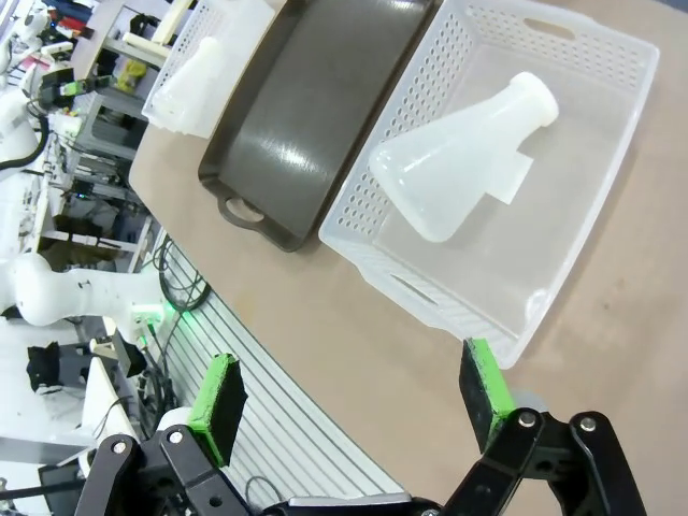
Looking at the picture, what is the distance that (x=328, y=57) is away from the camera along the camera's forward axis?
495 millimetres

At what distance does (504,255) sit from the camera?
0.341 metres

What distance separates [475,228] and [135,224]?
2963mm

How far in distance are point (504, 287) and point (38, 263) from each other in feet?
2.974

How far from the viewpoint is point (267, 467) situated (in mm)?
681

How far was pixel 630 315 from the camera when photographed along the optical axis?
10.48 inches

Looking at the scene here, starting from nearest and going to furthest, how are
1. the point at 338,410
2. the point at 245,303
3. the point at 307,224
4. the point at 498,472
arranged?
the point at 498,472, the point at 338,410, the point at 307,224, the point at 245,303

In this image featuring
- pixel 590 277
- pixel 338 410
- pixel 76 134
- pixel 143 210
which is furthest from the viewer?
pixel 143 210

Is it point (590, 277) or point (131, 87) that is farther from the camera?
point (131, 87)

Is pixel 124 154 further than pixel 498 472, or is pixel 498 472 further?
pixel 124 154

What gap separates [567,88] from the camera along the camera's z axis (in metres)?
0.312

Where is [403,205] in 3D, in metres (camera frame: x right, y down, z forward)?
(0.049, -0.052, 0.322)

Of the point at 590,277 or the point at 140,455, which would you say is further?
the point at 590,277

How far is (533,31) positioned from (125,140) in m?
3.016

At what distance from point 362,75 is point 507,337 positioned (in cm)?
35.5

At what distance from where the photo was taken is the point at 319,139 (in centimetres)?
48.3

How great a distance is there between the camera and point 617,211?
0.281 m

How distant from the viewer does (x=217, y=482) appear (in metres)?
0.085

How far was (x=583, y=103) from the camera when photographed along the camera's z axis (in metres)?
0.303

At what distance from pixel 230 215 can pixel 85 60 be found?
2196mm

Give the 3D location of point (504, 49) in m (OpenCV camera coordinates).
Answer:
(0.174, -0.237, 0.354)

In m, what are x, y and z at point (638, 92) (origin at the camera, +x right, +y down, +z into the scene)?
(0.275, -0.164, 0.263)

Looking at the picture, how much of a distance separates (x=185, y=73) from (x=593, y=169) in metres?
0.659
